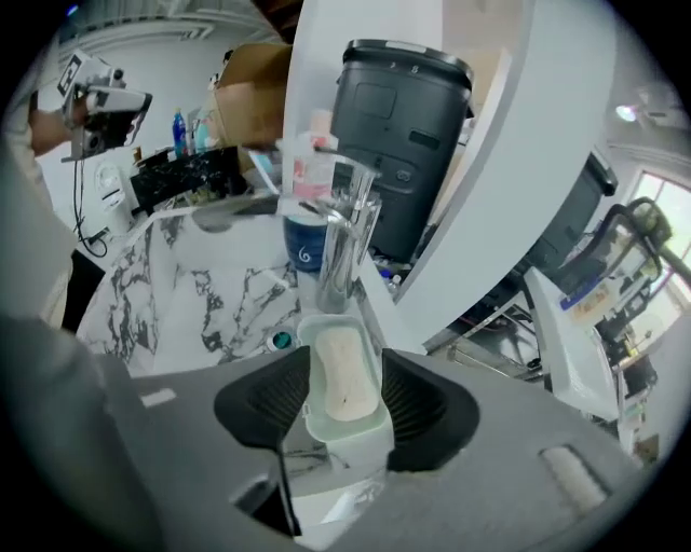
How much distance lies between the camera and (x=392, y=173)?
584 mm

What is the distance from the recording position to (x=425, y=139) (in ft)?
1.522

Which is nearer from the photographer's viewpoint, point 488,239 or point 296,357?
point 296,357

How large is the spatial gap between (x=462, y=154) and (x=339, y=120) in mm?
1175

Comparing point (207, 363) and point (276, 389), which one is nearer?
point (276, 389)

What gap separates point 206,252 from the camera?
1.057 ft

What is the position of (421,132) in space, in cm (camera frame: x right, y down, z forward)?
(26.9, -49.2, 45.1)

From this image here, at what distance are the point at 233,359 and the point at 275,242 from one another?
0.263 m

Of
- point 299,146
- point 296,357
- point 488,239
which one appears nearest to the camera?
point 296,357

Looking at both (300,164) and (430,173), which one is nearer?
(300,164)

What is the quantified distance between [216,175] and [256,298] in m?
0.691

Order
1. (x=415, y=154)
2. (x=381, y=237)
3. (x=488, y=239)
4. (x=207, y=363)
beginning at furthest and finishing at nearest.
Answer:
1. (x=381, y=237)
2. (x=415, y=154)
3. (x=488, y=239)
4. (x=207, y=363)

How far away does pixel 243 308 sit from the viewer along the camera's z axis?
0.317 m

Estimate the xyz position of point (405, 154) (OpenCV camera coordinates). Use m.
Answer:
(0.223, -0.434, 0.523)

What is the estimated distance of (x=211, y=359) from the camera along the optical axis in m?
0.230

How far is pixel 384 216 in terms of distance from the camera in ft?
2.341

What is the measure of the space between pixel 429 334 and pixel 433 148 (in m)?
0.735

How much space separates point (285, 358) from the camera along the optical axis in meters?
0.090

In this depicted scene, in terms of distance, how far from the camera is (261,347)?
0.277 m

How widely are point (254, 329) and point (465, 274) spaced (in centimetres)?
54.5

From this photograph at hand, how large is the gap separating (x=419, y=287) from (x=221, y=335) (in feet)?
1.816

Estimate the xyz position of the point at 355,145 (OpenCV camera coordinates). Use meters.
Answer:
(0.038, -0.502, 0.565)

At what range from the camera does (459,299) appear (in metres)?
0.455
